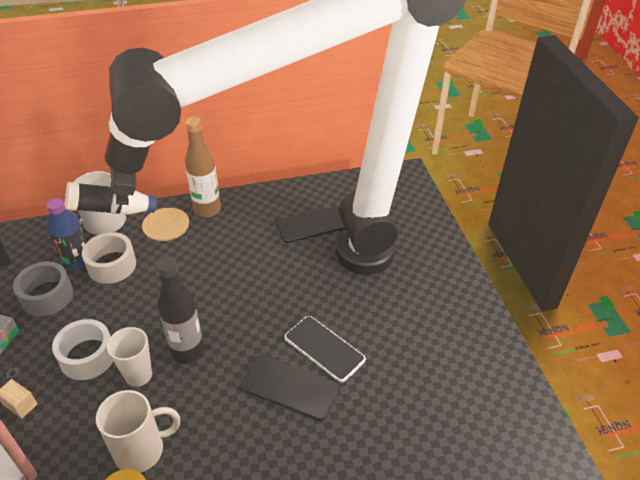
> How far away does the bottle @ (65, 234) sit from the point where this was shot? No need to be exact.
approx. 124 cm
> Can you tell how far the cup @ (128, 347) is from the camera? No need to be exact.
approx. 111 cm
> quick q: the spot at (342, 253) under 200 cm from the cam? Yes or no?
yes
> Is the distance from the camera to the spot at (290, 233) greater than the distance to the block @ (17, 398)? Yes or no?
yes
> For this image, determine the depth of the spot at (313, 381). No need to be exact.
approx. 111 cm
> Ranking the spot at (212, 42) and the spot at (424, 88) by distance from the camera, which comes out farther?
the spot at (424, 88)
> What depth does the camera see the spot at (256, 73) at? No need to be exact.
approx. 91 cm
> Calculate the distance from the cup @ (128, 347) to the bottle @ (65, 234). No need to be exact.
approx. 28 cm
